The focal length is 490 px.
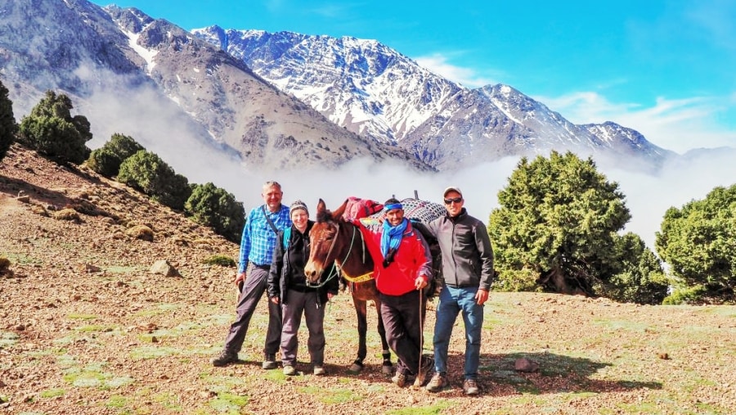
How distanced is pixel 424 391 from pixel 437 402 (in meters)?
0.47

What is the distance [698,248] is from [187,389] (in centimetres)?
3355

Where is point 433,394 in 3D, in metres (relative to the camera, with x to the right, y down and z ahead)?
(1.00, 2.89, 7.56)

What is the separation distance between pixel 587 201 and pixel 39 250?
1058 inches

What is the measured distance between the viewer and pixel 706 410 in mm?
7008

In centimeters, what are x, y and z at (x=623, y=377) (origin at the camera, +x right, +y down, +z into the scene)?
(439, 293, 844)

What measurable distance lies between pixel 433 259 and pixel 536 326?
573 cm

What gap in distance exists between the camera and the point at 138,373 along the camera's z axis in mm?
8375

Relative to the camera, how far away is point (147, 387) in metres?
7.75

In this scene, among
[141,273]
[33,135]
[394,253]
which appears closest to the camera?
[394,253]

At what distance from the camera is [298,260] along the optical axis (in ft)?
26.9

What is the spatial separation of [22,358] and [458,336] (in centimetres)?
891

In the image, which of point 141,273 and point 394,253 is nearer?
point 394,253

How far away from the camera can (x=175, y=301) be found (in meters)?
15.0

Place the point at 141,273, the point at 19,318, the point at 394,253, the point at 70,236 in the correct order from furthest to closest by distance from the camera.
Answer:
the point at 70,236 > the point at 141,273 > the point at 19,318 > the point at 394,253

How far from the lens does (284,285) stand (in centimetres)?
823

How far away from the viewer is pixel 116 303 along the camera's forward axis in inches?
555

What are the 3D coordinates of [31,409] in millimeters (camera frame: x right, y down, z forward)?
(-4651, 2792, 6781)

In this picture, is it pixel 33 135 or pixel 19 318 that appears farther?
pixel 33 135

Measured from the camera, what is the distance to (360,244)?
786 centimetres

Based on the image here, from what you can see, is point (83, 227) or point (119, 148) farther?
point (119, 148)

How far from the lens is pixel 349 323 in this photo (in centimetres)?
1290

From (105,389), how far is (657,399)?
8.39 meters
